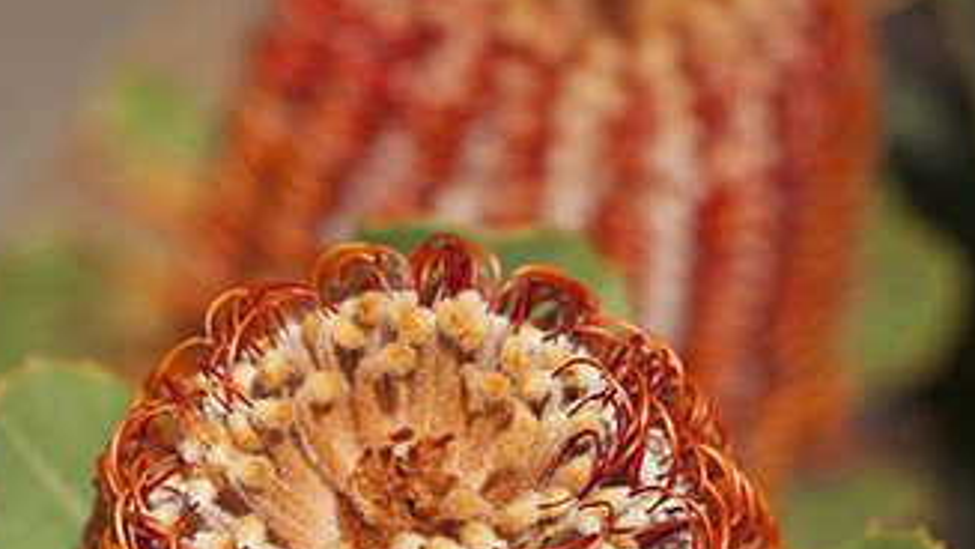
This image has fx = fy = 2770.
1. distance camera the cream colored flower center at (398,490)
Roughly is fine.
28 cm.
